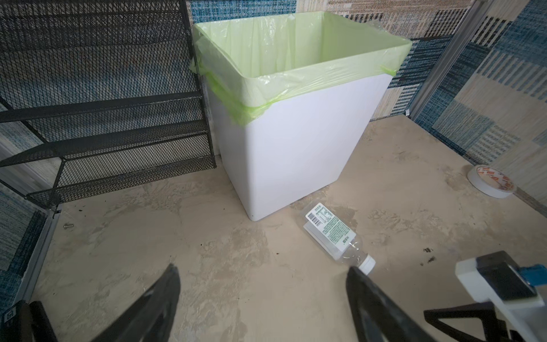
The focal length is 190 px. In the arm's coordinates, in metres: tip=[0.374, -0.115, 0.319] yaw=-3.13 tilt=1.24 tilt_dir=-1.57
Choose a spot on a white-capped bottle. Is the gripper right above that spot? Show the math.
White-capped bottle: pixel (341, 236)
Going straight down, the gripper lands at: (255, 339)
Error right in the image ≈ 0.167 m
Error up in the image ≈ 0.139 m
Image right, in the arm's axes = (cos(yaw), sin(yaw)) = (cos(-3.13), sin(-3.13)) = (-1.000, -0.012)
Image up, in the arm's axes = (-sin(yaw), cos(yaw)) = (0.012, -1.000)
Move = error right * image right + error up * image up = 0.167 * (-1.000, -0.012) + 0.139 * (0.012, -1.000) = (-0.165, -0.141) m
New position = tip + move = (0.374, -0.115) + (-0.165, -0.141) = (0.209, -0.256) m
Distance to move = sqrt((-0.165)^2 + (-0.141)^2) = 0.217 m
Lined up (within 0.02 m)? 0.217 >= 0.02, so no
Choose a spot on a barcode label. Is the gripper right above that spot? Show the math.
Barcode label: pixel (321, 217)
Going straight down, the gripper lands at: (255, 339)
Error right in the image ≈ 0.135 m
Error up in the image ≈ 0.178 m
Image right, in the arm's axes = (cos(yaw), sin(yaw)) = (cos(-3.13), sin(-3.13)) = (-1.000, -0.012)
Image up, in the arm's axes = (-sin(yaw), cos(yaw)) = (0.012, -1.000)
Move = error right * image right + error up * image up = 0.135 * (-1.000, -0.012) + 0.178 * (0.012, -1.000) = (-0.133, -0.180) m
New position = tip + move = (0.374, -0.115) + (-0.133, -0.180) = (0.241, -0.295) m
Distance to move = sqrt((-0.133)^2 + (-0.180)^2) = 0.224 m
Lined up (within 0.02 m)? 0.224 >= 0.02, so no
